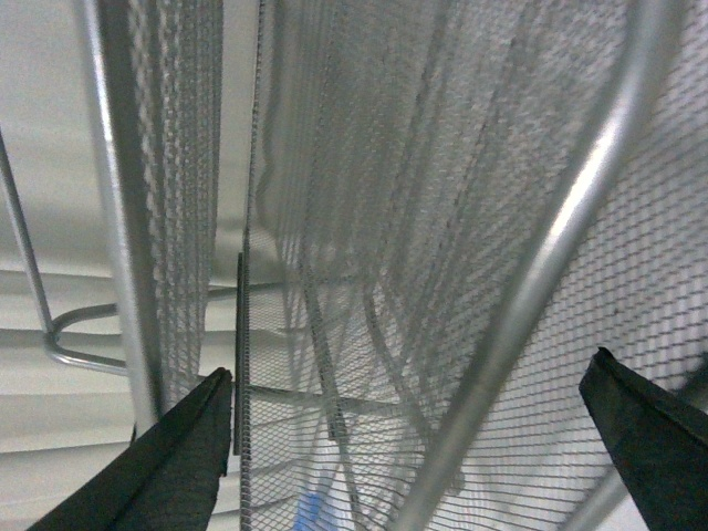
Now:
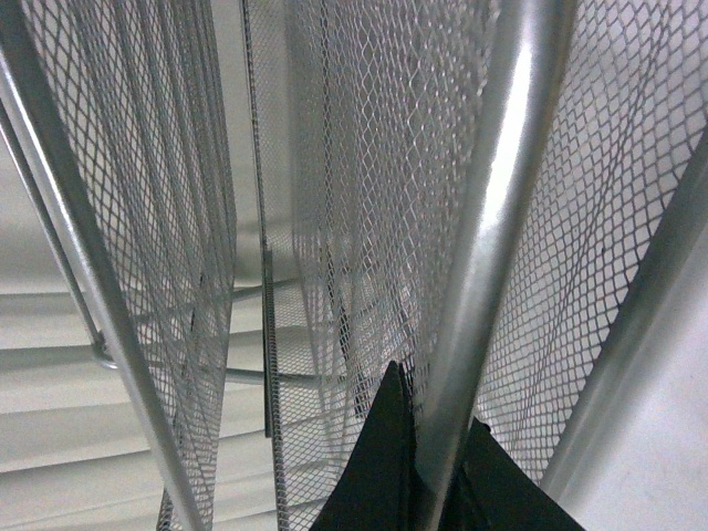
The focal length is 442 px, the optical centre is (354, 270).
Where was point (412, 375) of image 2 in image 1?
on the gripper
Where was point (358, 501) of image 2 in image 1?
on the gripper
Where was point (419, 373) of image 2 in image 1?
on the gripper
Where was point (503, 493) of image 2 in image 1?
on the gripper
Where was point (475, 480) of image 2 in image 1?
on the gripper
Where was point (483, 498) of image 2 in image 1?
on the gripper
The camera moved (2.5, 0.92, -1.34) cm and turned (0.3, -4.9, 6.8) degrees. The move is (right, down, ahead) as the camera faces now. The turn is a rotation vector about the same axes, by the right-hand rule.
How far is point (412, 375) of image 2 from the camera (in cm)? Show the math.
Same point in image 1: it moves with the camera, so can't triangulate
Depth by eye ≈ 8.4 cm
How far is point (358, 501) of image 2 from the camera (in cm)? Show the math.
Same point in image 1: it moves with the camera, so can't triangulate
Depth by eye ≈ 6.1 cm
